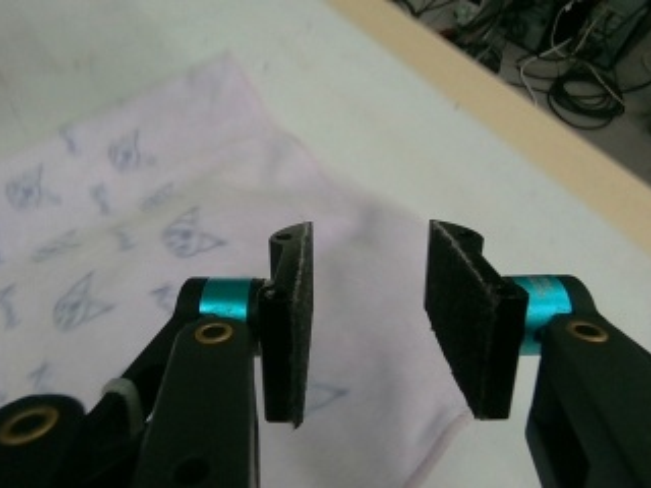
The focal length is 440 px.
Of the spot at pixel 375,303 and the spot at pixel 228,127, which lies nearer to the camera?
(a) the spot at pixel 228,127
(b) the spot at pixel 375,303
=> (b) the spot at pixel 375,303
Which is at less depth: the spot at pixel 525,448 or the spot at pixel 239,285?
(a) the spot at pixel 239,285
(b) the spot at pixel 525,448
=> (a) the spot at pixel 239,285
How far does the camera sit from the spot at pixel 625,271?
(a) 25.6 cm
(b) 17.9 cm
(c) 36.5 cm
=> (a) 25.6 cm
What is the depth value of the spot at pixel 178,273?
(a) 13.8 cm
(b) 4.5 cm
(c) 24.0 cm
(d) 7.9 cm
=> (c) 24.0 cm
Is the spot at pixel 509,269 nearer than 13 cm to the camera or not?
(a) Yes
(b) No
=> (b) No
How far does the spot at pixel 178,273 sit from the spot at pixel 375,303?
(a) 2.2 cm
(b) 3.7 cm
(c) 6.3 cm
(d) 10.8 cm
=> (d) 10.8 cm
